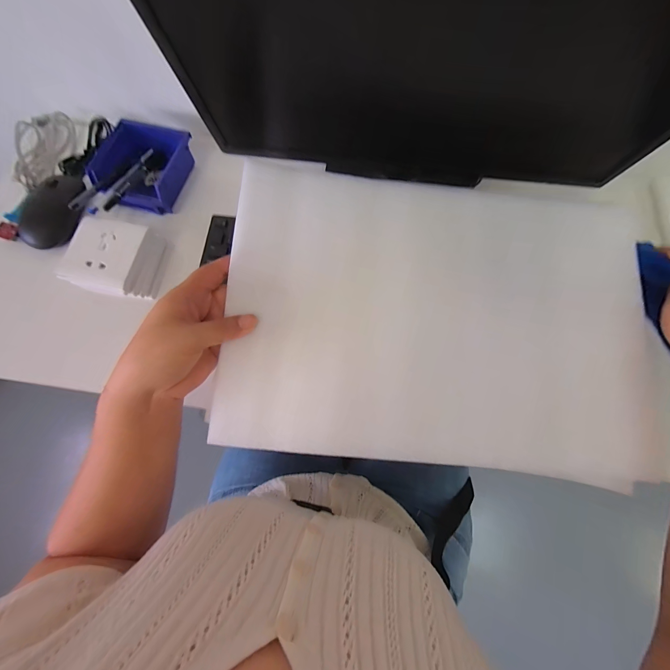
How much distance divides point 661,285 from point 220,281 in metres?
0.432

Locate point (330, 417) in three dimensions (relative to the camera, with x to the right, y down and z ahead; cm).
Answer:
(-0.4, 7.4, 27.3)

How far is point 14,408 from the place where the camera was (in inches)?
46.64

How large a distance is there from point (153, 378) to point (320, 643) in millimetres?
204

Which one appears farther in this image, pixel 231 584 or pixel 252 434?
pixel 252 434

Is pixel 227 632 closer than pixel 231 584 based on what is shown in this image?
Yes

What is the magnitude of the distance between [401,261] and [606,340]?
0.200 meters

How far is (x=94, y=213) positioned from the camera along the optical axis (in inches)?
15.36

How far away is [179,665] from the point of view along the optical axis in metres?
0.151

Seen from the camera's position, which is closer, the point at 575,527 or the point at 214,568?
the point at 214,568

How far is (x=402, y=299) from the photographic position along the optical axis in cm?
28.5

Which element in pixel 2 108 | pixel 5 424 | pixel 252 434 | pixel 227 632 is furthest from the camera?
pixel 5 424

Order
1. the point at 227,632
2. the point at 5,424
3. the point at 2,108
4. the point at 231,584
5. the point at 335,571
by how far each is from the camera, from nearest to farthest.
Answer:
the point at 227,632
the point at 231,584
the point at 335,571
the point at 2,108
the point at 5,424

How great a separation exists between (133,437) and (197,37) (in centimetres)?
39.6

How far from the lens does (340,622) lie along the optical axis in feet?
0.601

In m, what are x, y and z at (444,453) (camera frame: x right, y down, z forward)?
(0.097, 0.105, 0.270)

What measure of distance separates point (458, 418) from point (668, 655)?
213 mm

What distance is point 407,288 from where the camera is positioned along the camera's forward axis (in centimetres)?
28.5

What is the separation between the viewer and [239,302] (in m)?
0.271

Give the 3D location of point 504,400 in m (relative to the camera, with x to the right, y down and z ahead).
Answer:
(0.153, 0.060, 0.276)

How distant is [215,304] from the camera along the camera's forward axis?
0.916 feet

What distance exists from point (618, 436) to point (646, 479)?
0.037 m

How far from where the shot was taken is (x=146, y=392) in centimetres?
24.7
